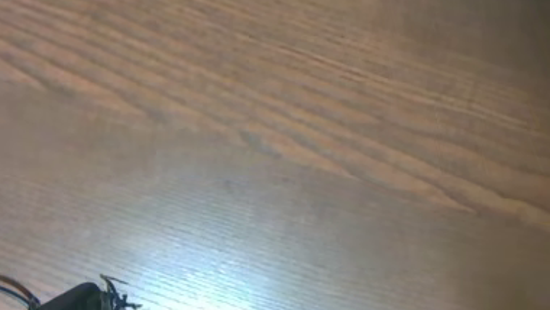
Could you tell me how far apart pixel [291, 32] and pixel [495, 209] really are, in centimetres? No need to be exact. about 23cm
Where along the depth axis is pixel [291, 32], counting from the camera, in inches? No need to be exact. about 16in
